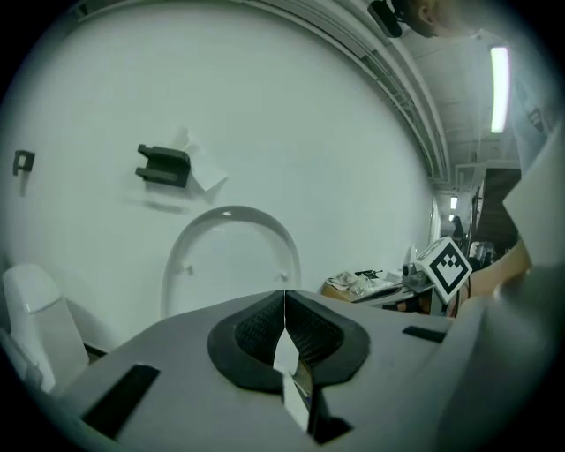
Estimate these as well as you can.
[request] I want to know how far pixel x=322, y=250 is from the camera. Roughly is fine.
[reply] It's 703 mm away.
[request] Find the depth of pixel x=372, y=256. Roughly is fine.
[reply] It's about 951 mm away.
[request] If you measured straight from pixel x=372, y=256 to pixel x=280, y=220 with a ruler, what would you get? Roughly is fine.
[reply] They're about 864 mm apart.
